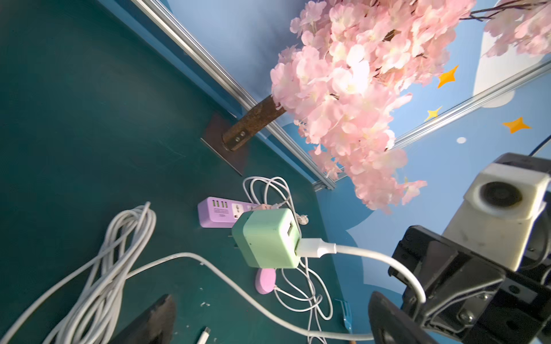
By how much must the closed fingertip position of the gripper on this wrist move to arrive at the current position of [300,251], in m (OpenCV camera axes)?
(0.020, -0.006, 0.045)

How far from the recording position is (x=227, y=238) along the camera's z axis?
0.392 meters

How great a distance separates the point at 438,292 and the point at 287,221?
12.5 centimetres

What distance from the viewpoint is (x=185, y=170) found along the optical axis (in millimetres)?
378

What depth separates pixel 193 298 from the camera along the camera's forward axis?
297 mm

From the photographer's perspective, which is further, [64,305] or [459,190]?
[459,190]

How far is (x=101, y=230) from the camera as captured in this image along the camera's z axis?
24.1 cm

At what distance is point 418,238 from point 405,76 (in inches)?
14.26

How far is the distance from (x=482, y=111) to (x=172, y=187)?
3.391 feet

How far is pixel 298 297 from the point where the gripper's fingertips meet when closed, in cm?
45.9

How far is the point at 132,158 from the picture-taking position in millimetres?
307

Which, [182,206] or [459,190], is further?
[459,190]

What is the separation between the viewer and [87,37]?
0.328m

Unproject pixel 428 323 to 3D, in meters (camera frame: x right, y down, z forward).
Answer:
(0.117, 0.095, 0.143)

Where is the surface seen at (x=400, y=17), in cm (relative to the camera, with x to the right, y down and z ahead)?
(20.3, -25.1, 30.4)

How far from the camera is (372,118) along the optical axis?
19.3 cm

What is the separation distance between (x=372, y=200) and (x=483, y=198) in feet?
0.425

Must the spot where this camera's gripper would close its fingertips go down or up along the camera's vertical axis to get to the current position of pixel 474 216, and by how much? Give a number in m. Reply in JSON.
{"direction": "up", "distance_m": 0.028}

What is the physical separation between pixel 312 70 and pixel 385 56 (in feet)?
0.574

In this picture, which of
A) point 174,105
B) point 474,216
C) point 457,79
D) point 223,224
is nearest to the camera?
point 474,216

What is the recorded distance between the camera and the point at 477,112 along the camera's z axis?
702 mm

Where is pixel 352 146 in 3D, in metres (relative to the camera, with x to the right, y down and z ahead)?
(0.100, -0.047, 0.237)

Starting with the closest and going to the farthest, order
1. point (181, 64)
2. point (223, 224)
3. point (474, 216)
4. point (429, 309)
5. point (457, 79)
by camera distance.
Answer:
point (429, 309) → point (474, 216) → point (223, 224) → point (181, 64) → point (457, 79)

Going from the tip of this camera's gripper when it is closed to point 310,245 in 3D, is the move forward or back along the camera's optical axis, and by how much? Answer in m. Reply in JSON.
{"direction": "forward", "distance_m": 0.045}

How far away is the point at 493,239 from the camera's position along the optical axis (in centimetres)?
15.4

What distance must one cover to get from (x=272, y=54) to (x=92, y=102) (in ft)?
1.335
